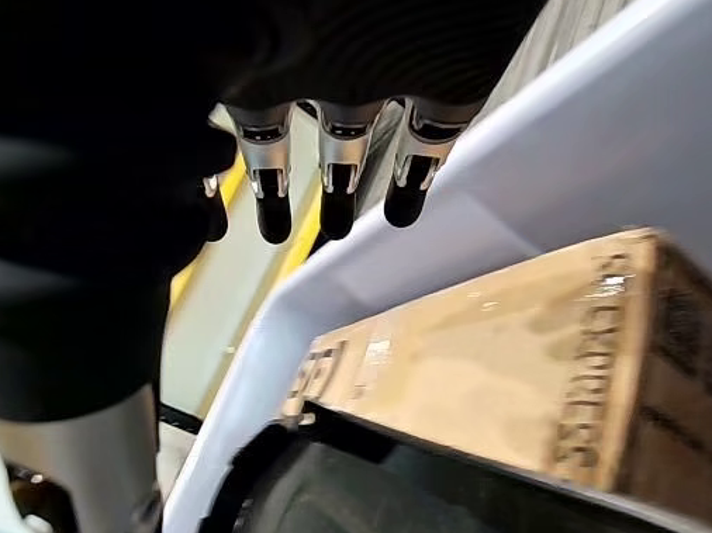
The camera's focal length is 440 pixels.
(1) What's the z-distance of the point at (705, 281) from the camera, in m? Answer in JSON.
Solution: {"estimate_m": 0.129}
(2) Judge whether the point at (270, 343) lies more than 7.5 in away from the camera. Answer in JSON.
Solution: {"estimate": true}
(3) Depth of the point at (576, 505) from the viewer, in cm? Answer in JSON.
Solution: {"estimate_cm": 11.2}
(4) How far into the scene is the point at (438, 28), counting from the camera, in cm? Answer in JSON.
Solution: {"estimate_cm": 6.9}
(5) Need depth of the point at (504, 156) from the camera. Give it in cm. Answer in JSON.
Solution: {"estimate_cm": 19.0}
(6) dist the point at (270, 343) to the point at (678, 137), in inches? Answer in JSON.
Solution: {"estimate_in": 11.0}
